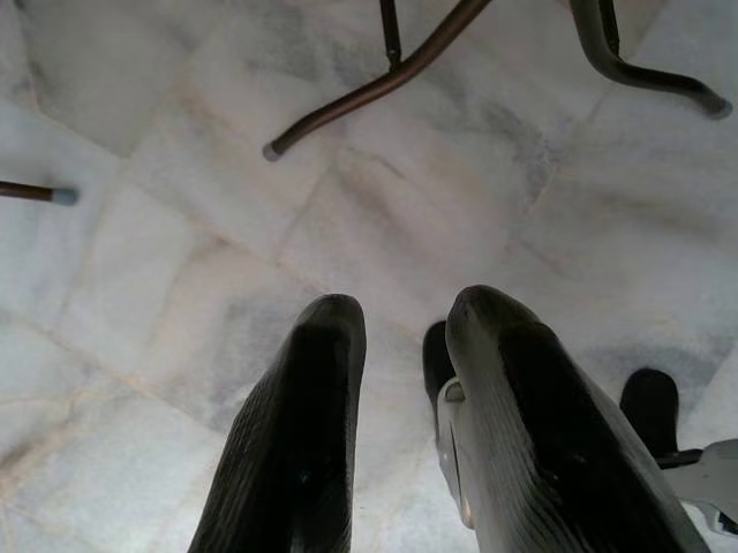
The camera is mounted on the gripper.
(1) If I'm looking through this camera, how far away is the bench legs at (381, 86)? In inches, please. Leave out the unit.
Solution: 21.6
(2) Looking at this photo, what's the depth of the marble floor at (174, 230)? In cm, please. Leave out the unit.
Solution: 71.0
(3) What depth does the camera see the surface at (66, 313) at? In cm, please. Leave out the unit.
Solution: 71.7
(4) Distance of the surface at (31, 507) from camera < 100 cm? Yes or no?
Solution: yes
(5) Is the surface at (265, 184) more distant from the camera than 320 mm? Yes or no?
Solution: yes
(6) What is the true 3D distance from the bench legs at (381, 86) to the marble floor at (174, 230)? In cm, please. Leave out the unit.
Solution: 38.4
